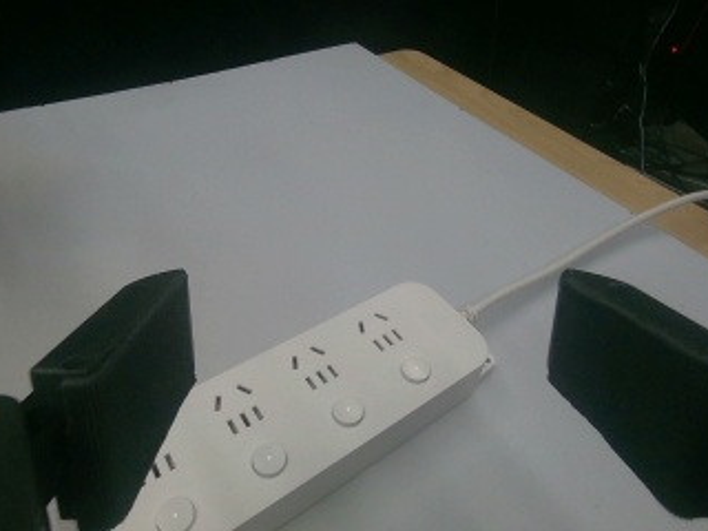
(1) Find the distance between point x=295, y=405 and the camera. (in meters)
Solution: 0.225 meters
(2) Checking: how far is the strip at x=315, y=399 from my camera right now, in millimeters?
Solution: 228 millimeters
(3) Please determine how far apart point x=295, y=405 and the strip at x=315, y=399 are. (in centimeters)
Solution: 1.0 centimeters
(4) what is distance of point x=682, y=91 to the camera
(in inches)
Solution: 69.8 inches
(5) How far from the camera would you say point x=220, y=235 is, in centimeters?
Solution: 34.9 centimeters
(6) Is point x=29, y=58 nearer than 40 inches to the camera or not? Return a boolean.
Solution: true
